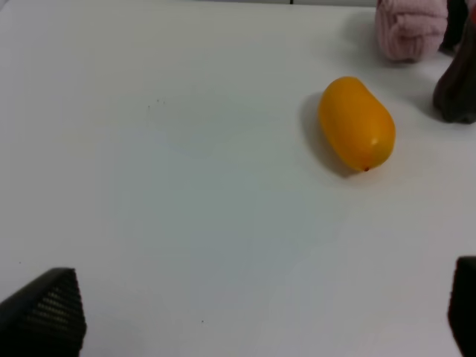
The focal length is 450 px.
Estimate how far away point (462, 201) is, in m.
0.447
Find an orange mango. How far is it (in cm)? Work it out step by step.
Position in the image: (357, 123)
Edges: (330, 145), (380, 103)
Size in the image = sqrt((380 - 330)^2 + (145 - 103)^2) = 65 px
Physical size: about 6.3 cm
Distance = focal length * physical size / size in the image = 450 * 6.3 / 65 = 43.6 cm
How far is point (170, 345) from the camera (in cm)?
36.1
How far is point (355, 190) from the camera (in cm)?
45.3
